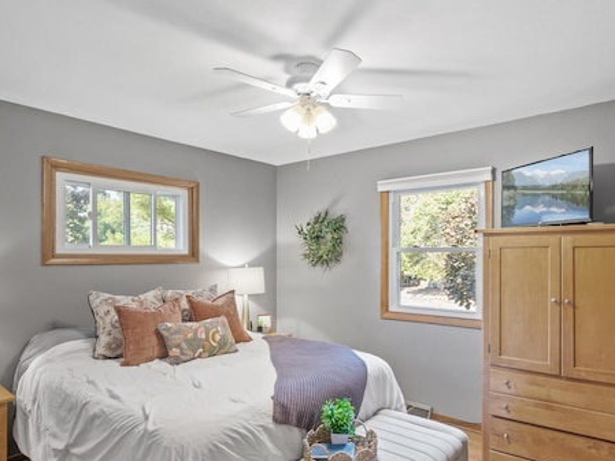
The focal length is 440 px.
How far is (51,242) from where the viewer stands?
131 inches

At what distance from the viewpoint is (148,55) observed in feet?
7.99

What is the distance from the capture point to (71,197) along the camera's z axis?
3.51 m

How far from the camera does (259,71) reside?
256 centimetres

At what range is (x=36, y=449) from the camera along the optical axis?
2489 mm

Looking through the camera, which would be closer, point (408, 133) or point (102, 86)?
point (102, 86)

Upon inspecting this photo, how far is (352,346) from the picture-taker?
4.15 meters

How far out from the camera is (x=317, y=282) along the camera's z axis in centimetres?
449

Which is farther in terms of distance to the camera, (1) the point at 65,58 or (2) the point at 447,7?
(1) the point at 65,58

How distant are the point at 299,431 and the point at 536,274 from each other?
1.68m

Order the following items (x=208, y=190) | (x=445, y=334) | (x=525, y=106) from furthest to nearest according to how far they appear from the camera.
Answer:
(x=208, y=190)
(x=445, y=334)
(x=525, y=106)

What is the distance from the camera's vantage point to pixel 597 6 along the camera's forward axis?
1.79m

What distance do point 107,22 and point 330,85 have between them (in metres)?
1.04

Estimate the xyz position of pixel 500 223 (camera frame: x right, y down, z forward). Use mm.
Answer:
(1470, -52, 3225)

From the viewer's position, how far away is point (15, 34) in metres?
2.28

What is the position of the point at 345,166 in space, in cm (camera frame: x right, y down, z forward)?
(39, -62, 434)

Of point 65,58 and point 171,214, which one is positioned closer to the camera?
point 65,58

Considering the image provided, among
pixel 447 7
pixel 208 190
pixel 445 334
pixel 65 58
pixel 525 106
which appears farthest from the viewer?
pixel 208 190

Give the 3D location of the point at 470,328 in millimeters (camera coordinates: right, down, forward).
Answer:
(1304, 787, 3370)

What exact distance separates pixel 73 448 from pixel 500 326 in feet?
8.00

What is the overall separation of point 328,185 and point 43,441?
303cm

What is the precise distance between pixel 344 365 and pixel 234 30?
186 cm

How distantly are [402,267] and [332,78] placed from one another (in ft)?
7.24
